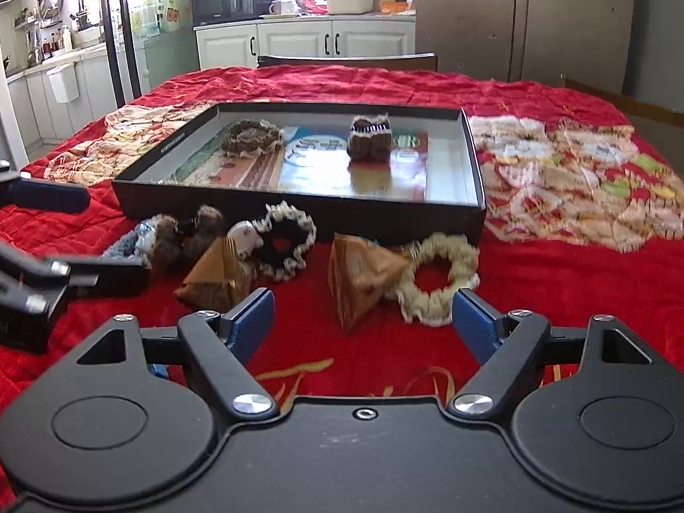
Question: From where this photo was taken, how far away is the black-and-cream scrunchie? Measure in centimeters.
Answer: 24.7 cm

